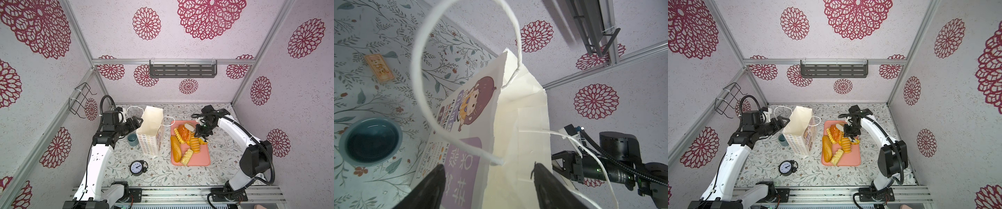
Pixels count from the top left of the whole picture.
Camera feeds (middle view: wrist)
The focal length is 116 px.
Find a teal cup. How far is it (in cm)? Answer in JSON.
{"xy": [370, 141], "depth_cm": 23.6}
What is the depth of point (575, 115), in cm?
76.6
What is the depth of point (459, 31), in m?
0.47
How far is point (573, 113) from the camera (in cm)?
78.0
